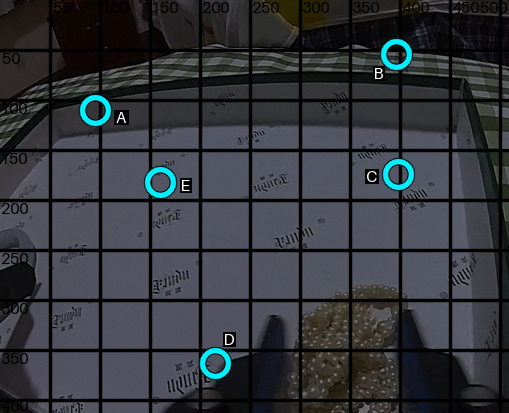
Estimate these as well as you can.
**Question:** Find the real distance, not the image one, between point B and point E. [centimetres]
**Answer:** roughly 27.0 cm

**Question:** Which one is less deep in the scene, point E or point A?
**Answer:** point E

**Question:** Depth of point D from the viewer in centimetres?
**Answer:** roughly 13.3 cm

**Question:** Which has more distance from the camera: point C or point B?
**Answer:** point B

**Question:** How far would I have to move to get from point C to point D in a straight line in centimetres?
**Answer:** roughly 12.5 cm

